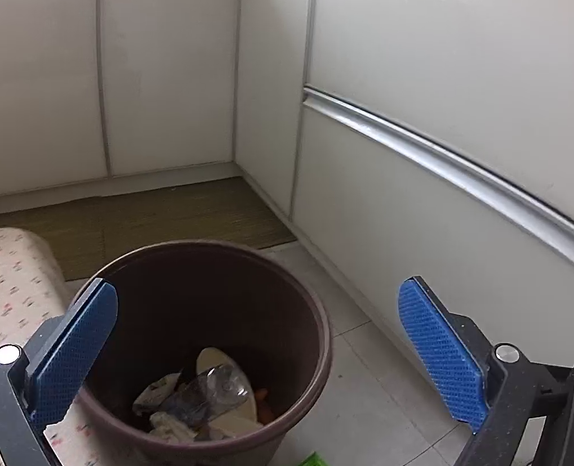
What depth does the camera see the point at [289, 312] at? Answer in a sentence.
Looking through the camera, the point at [289, 312] is about 38.6 centimetres away.
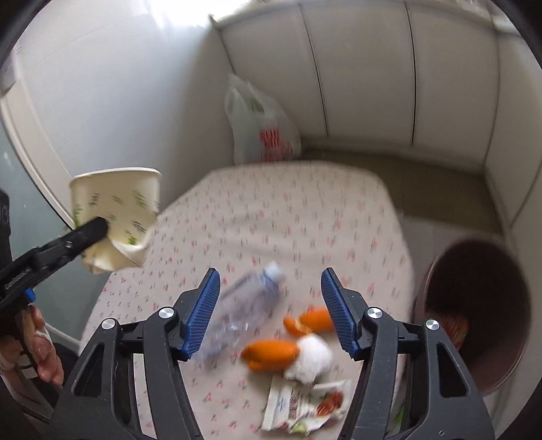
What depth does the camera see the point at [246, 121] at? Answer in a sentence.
Looking through the camera, the point at [246, 121] is about 77.1 centimetres away.
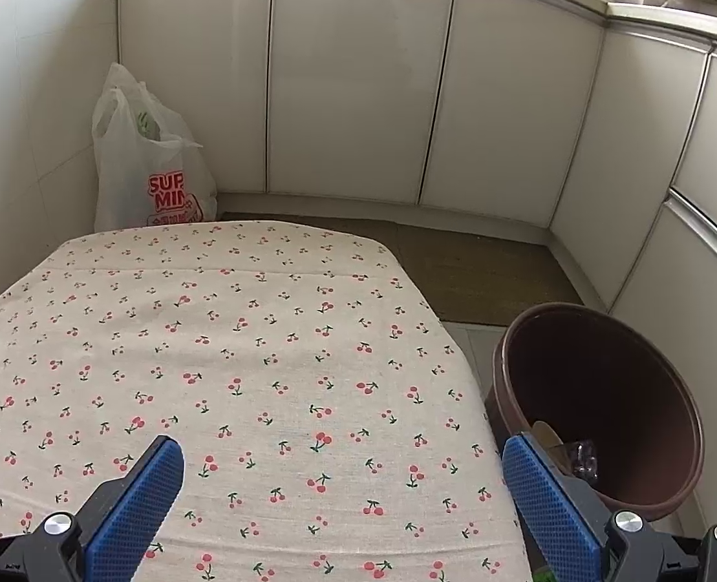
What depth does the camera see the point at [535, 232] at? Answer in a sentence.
Looking through the camera, the point at [535, 232] is about 108.4 centimetres away.
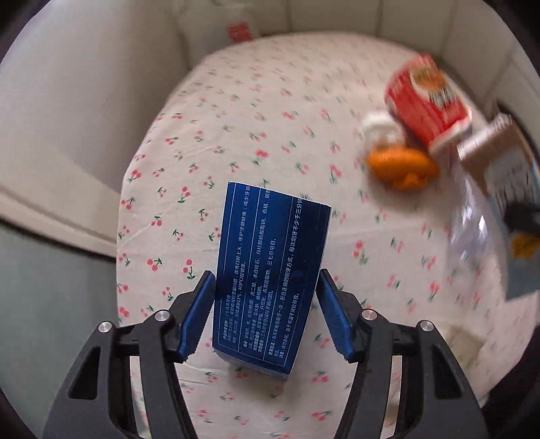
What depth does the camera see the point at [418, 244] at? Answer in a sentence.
Looking through the camera, the point at [418, 244] is about 15.4 centimetres away.
